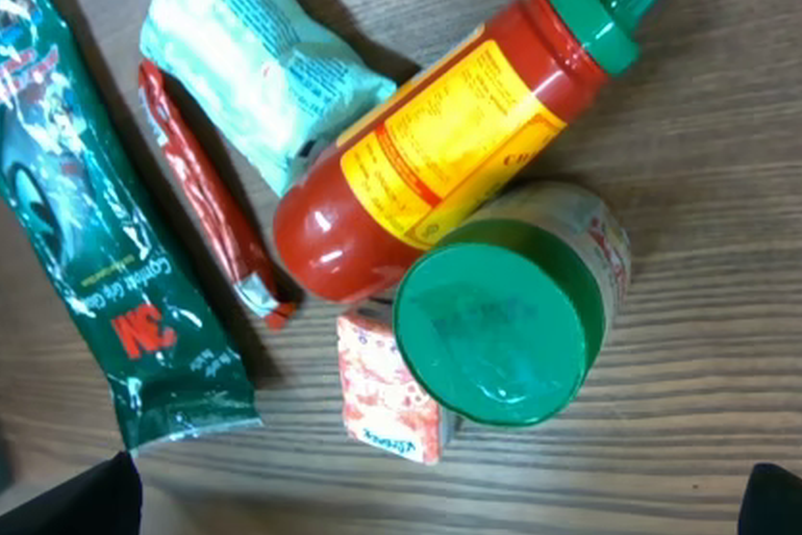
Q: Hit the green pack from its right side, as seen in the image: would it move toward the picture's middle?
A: no
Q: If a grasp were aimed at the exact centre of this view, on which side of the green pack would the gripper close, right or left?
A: right
